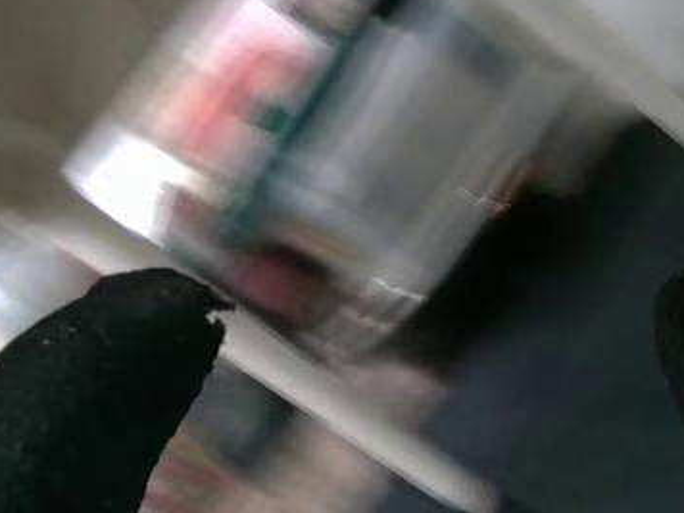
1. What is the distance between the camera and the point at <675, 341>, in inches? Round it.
4 in
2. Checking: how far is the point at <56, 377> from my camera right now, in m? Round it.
0.07 m
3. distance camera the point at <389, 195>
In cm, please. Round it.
89 cm
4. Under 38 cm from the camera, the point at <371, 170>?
nope
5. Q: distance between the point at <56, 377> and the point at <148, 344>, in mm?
15 mm
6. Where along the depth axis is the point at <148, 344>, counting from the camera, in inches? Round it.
3 in
